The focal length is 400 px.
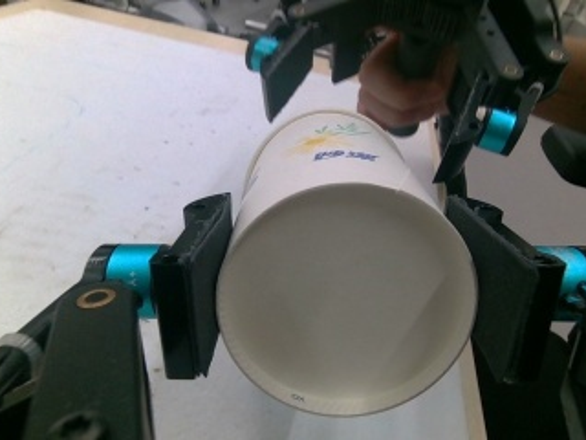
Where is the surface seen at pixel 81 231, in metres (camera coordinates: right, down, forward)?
(-0.124, 0.007, 0.235)

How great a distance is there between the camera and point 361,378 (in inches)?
3.41

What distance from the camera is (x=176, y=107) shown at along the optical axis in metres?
0.365

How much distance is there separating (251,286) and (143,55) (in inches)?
17.41

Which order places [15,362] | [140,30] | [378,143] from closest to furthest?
[15,362] → [378,143] → [140,30]

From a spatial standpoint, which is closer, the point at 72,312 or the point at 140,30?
the point at 72,312

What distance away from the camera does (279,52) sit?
167 millimetres

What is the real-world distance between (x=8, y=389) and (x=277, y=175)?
6.1 centimetres

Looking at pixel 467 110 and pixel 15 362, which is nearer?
pixel 15 362

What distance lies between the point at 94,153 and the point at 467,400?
28.9cm

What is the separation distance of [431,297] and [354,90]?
42.4 cm

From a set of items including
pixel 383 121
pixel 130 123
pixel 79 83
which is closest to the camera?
pixel 383 121

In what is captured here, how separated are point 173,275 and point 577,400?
0.246 ft

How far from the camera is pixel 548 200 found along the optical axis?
132.9 centimetres

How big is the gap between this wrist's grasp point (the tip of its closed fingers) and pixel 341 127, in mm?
33

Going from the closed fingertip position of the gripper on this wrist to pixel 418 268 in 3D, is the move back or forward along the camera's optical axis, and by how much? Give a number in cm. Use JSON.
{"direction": "back", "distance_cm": 3.4}

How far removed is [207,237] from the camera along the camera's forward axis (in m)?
0.083

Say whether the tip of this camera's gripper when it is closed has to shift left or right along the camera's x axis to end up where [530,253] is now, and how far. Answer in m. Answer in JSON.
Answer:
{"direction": "right", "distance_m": 0.032}

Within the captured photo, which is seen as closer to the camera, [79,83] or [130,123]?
[130,123]

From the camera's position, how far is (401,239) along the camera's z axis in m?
0.078

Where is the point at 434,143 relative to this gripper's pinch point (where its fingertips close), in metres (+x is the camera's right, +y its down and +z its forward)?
(0.130, -0.084, 0.282)

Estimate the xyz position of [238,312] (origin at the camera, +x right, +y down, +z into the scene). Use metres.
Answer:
(-0.011, 0.019, 0.083)

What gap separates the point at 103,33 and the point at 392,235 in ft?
1.704

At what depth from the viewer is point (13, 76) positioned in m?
0.362

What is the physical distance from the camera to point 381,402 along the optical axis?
0.086 metres

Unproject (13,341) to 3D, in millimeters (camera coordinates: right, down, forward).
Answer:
(-46, 20, 67)

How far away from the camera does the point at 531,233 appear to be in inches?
46.54
